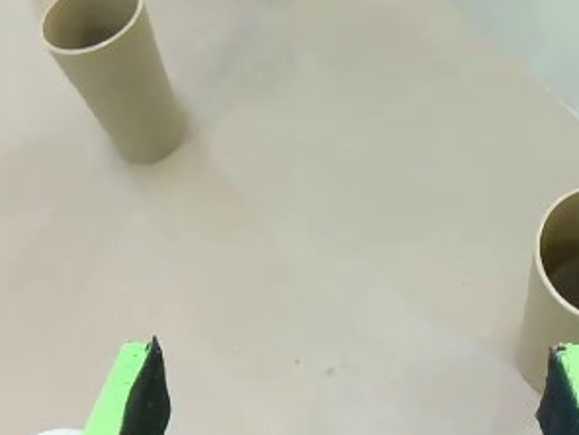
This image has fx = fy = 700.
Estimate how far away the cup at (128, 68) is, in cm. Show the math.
True size ≈ 7.1 cm
Edge pixels: (75, 87), (158, 58)
Size in pixels = √((158 - 75)² + (87 - 58)²) = 88 px
Distance from the camera = focal length × true size / size in pixels = 700 × 7.1 / 88 = 56.5 cm
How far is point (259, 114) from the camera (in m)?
0.657
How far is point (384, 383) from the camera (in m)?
0.495
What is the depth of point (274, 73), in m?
0.684
